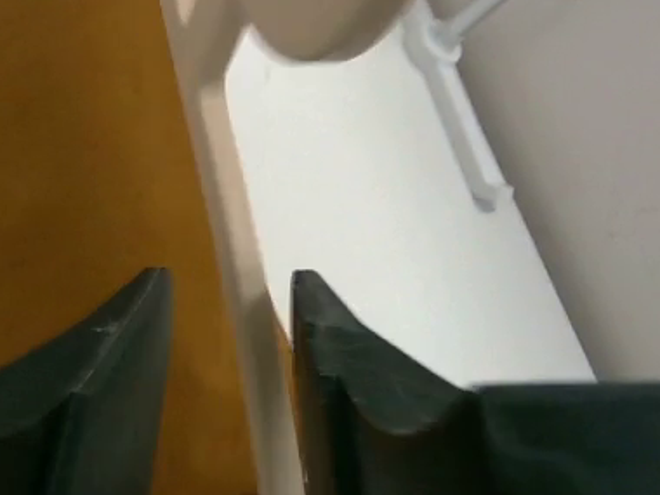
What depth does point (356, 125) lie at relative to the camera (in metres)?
0.617

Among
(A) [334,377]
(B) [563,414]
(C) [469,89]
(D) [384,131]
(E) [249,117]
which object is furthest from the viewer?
(C) [469,89]

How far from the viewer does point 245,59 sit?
0.562 m

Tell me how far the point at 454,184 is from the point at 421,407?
614 millimetres

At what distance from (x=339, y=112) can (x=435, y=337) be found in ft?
0.700

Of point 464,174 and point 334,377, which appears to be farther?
point 464,174

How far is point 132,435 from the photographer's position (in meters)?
0.117

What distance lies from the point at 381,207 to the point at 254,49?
0.175 metres

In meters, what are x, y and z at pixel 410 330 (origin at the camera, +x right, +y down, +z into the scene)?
(0.063, 0.066, 0.556)

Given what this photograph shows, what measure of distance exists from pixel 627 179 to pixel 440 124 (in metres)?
0.183

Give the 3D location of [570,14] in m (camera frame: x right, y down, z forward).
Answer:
(0.236, -0.230, 0.681)

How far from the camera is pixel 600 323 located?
27.74 inches

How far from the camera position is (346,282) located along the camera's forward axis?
531 mm

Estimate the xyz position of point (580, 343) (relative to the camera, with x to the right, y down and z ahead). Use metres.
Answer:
(0.250, 0.095, 0.715)

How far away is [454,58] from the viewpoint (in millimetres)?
716

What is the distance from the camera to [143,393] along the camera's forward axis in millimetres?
126

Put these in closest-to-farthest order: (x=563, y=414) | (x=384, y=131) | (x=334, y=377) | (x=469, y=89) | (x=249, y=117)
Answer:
(x=563, y=414) < (x=334, y=377) < (x=249, y=117) < (x=384, y=131) < (x=469, y=89)

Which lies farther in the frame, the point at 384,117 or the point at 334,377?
the point at 384,117

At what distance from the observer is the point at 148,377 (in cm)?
13.0

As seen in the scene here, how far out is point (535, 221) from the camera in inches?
29.04

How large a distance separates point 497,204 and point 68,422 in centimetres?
66.3
